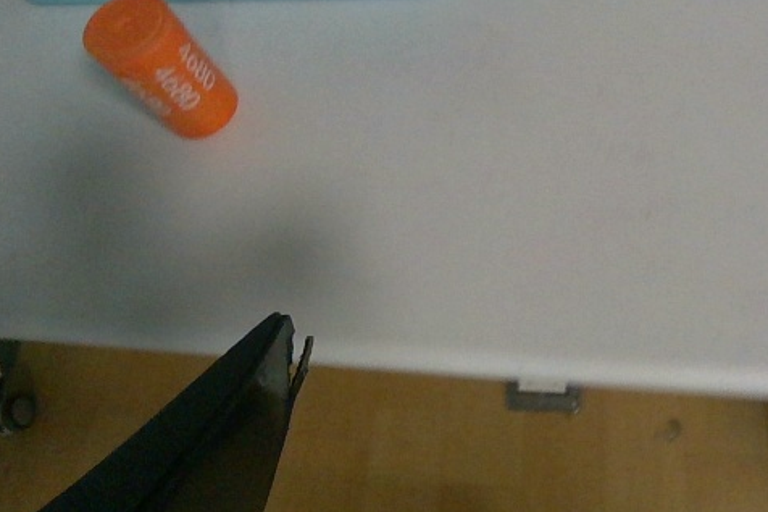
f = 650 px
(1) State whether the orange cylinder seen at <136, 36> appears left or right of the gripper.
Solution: Left, I think.
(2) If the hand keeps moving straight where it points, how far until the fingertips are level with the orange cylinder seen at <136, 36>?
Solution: It's 23.5 cm.
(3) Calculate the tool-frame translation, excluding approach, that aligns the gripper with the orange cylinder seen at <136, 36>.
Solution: Go 17.9 cm to the left and 3.1 cm down.
